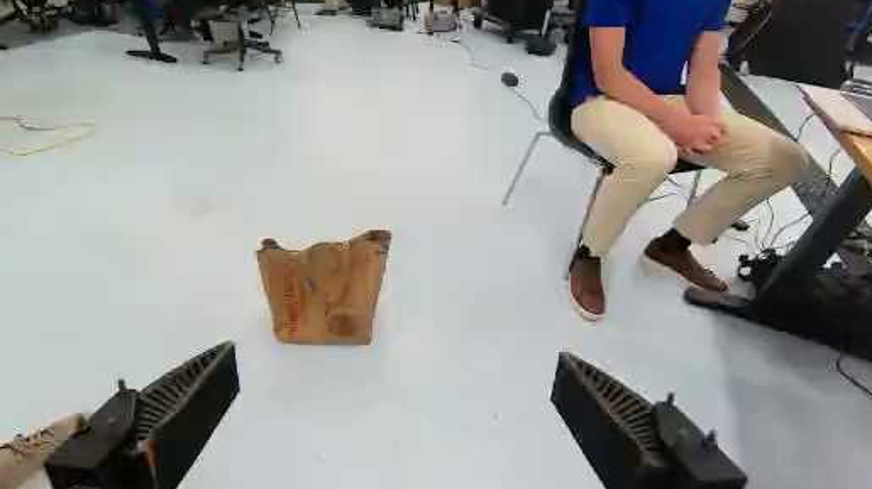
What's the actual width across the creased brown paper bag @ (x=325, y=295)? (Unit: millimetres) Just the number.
305

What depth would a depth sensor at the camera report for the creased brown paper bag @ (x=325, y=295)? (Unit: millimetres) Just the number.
1089

